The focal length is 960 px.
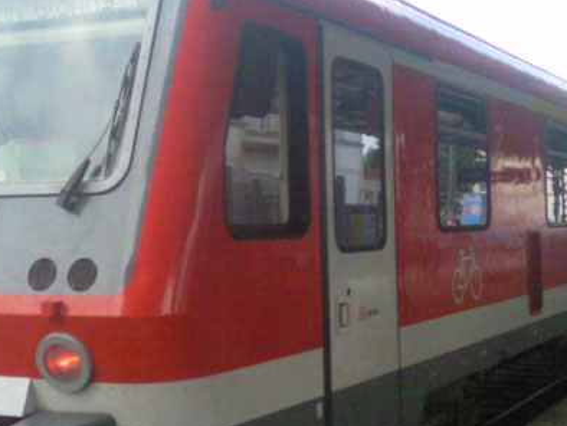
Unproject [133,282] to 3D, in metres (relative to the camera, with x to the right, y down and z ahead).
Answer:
(-0.56, 0.26, 3.61)

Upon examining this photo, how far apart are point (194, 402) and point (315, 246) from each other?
1.07 meters

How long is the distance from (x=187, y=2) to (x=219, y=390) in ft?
5.08

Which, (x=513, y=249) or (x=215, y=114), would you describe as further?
(x=513, y=249)

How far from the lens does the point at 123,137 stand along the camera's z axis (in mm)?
3835

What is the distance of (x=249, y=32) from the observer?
4088 millimetres

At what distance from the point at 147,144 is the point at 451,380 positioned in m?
2.94

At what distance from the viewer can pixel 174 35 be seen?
12.6ft

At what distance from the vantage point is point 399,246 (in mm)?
5248

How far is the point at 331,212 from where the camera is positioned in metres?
4.57

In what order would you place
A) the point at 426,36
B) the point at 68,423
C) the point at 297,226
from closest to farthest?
the point at 68,423, the point at 297,226, the point at 426,36

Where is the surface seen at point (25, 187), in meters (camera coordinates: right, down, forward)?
(-1.05, -0.10, 3.96)

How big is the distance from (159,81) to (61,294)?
92cm

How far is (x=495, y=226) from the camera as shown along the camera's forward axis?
677cm

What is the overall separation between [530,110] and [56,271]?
489 cm

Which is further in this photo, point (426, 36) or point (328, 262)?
point (426, 36)

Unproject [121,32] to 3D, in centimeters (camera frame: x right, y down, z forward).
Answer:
(-67, -75, 400)

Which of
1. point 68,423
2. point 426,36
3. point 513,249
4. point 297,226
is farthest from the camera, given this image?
point 513,249

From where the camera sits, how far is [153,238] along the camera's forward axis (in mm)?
3632

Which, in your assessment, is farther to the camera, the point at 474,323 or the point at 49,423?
the point at 474,323

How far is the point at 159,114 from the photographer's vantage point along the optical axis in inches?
149

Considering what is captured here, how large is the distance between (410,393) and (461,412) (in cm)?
124

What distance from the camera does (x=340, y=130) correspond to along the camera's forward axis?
470cm
